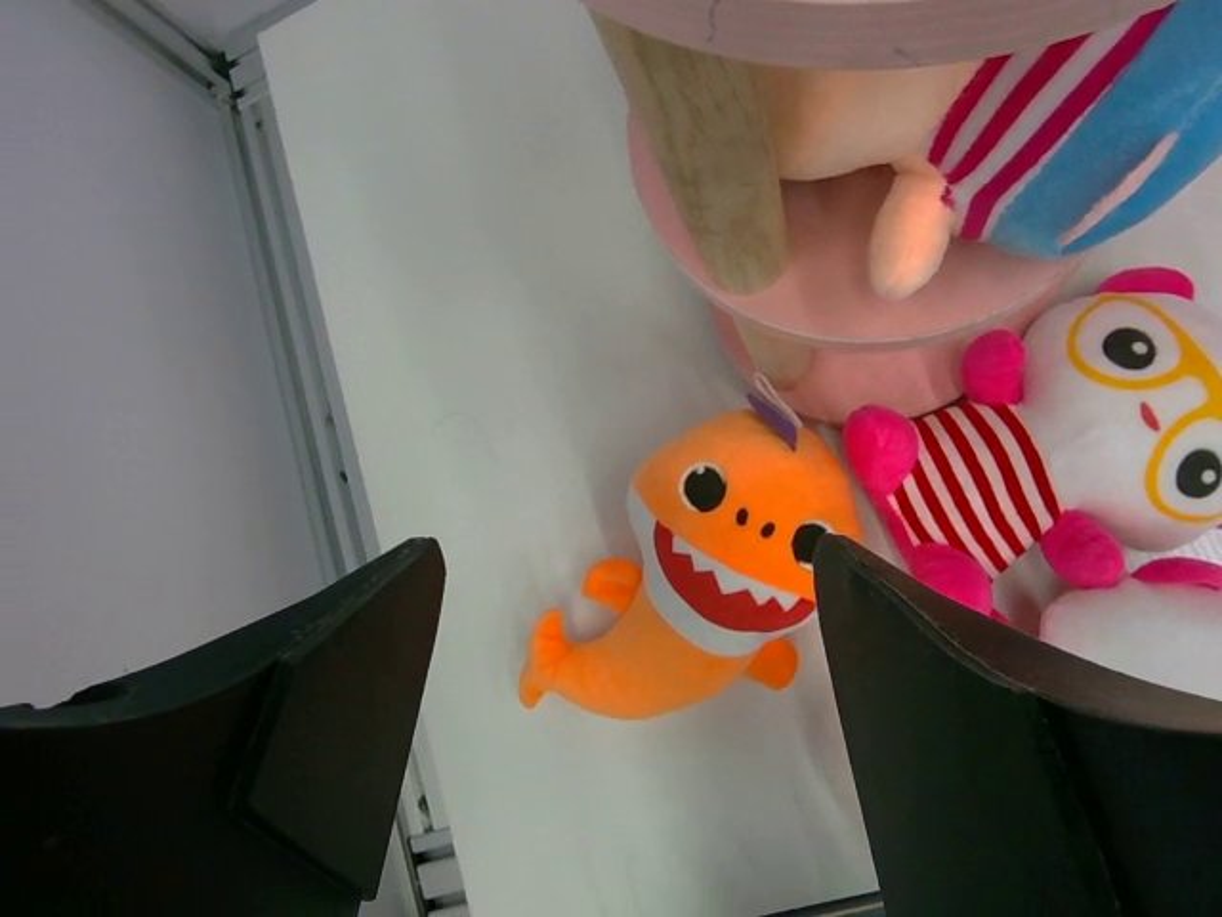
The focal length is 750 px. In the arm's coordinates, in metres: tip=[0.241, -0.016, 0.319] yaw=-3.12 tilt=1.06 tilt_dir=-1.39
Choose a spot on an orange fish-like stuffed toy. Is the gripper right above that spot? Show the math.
Orange fish-like stuffed toy: at (732, 507)
Spot straight below the gripper: (750, 574)
Offset right in the image ≈ -0.006 m
Offset up in the image ≈ 0.031 m
Image right, in the arm's axes = (cos(yaw), sin(yaw)) = (cos(-3.12), sin(-3.12)) = (-1.000, -0.022)
Image up, in the arm's axes = (-sin(yaw), cos(yaw)) = (0.022, -1.000)
Move = offset right * image right + offset up * image up = -0.006 * (-1.000, -0.022) + 0.031 * (0.022, -1.000) = (0.007, -0.031) m
Goal = tip + move = (0.241, -0.016) + (0.007, -0.031) = (0.248, -0.047) m
Distance to move = sqrt(0.007^2 + (-0.031)^2) = 0.032 m
Lined up (within 0.02 m)? 0.032 >= 0.02, so no
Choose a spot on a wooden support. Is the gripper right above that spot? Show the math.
Wooden support: at (697, 104)
Spot straight below the gripper: (750, 574)
Offset right in the image ≈ 0.018 m (measured parallel to the ground, though from here the point appears left of the landing spot)
Offset up in the image ≈ 0.091 m
Image right, in the arm's axes = (cos(yaw), sin(yaw)) = (cos(-3.12), sin(-3.12)) = (-1.000, -0.022)
Image up, in the arm's axes = (-sin(yaw), cos(yaw)) = (0.022, -1.000)
Move = offset right * image right + offset up * image up = 0.018 * (-1.000, -0.022) + 0.091 * (0.022, -1.000) = (-0.016, -0.091) m
Goal = tip + move = (0.241, -0.016) + (-0.016, -0.091) = (0.225, -0.107) m
Distance to move = sqrt((-0.016)^2 + (-0.091)^2) = 0.092 m
Lined up (within 0.02 m)? 0.092 >= 0.02, so no
